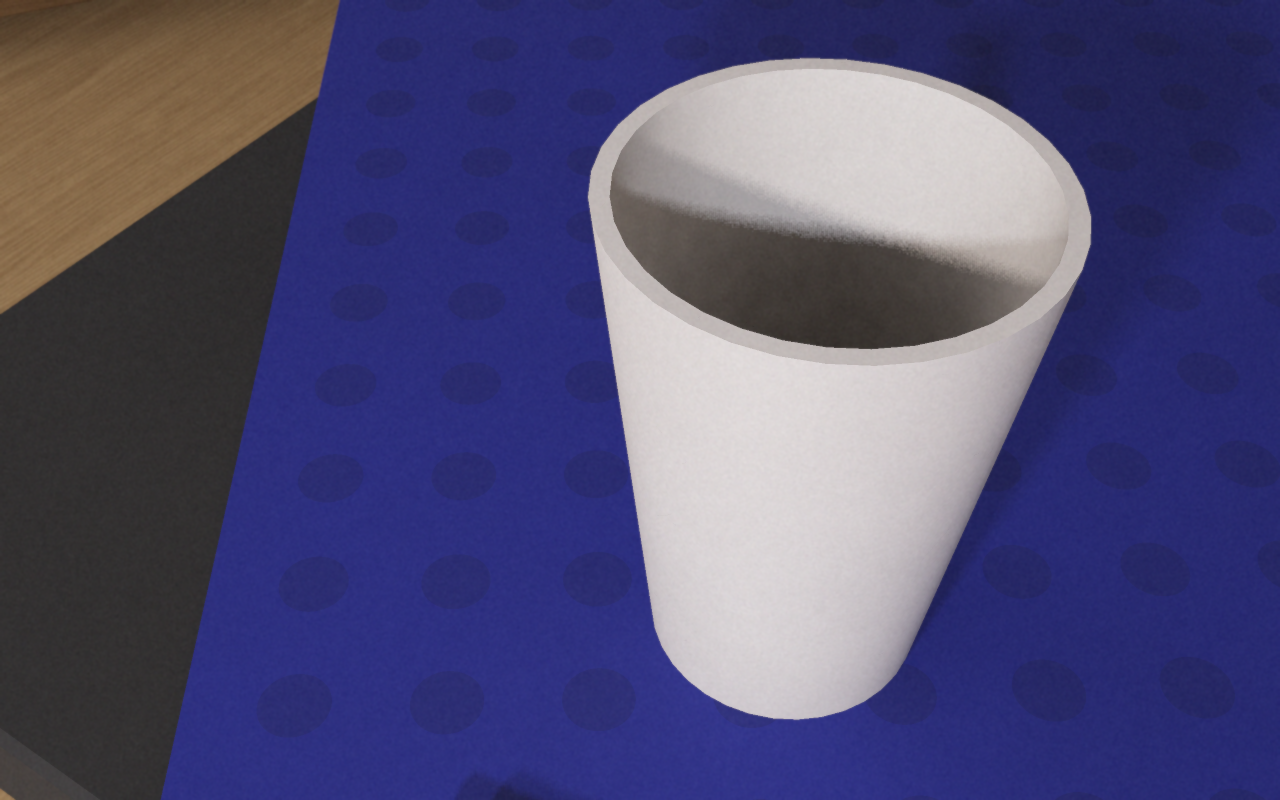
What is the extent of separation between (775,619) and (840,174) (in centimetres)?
7.3

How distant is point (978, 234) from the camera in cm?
22.8

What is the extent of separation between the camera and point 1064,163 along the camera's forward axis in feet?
0.687

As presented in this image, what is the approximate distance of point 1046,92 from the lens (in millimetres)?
395

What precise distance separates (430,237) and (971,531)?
0.146 m

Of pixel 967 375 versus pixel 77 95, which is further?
pixel 77 95

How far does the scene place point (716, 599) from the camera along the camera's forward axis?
0.758 ft

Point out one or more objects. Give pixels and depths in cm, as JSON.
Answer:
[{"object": "cup", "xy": [805, 444], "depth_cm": 19.3}]

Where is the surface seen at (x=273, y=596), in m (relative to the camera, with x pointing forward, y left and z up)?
(0.272, 0.069, -0.037)

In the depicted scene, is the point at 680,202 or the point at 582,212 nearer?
the point at 680,202

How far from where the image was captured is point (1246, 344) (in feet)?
1.063

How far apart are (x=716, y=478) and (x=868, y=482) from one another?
0.022m

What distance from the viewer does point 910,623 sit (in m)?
0.243

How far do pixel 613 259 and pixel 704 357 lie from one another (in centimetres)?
1.9

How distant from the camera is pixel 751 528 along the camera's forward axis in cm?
21.1

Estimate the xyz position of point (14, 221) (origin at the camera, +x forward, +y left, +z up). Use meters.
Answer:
(1.466, 0.631, 0.180)

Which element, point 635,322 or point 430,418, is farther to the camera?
point 430,418

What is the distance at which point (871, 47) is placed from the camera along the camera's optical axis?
41.0 cm
